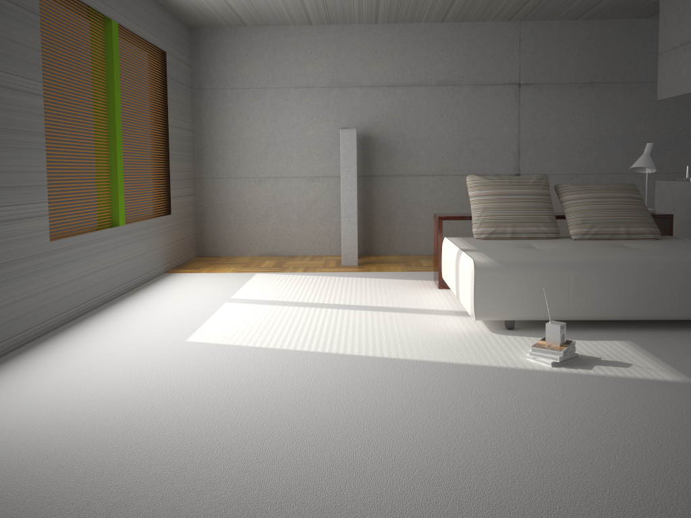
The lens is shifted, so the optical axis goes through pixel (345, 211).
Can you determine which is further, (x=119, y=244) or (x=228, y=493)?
(x=119, y=244)

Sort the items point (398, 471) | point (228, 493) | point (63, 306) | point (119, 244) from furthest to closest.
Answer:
point (119, 244) > point (63, 306) > point (398, 471) > point (228, 493)

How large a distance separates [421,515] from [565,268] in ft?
8.62

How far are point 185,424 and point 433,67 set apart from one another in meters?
6.35

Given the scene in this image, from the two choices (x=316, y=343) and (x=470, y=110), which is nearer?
(x=316, y=343)

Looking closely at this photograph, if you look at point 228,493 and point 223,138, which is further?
point 223,138

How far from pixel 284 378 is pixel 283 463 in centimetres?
99

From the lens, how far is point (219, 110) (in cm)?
818

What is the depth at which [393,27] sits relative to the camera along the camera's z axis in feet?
26.4

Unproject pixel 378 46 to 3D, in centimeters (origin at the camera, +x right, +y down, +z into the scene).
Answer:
(45, -222, 806)

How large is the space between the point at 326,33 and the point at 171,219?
10.6 feet

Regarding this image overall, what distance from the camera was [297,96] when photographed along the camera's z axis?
26.7ft

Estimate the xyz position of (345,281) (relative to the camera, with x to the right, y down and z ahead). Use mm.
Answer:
(4, 743, 6300)

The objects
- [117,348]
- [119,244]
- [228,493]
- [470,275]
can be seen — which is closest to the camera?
[228,493]

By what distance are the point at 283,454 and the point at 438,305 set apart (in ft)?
9.43

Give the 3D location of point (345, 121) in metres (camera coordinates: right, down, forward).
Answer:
(0.00, -1.23, 8.14)

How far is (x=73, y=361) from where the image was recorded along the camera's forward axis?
12.2ft

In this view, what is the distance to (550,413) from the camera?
285 cm

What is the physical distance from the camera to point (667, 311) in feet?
13.8

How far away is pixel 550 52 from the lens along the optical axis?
8.00 m

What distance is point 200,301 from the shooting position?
5.42 m

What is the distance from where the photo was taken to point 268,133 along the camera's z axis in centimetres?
818

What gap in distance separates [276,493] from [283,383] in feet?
3.70
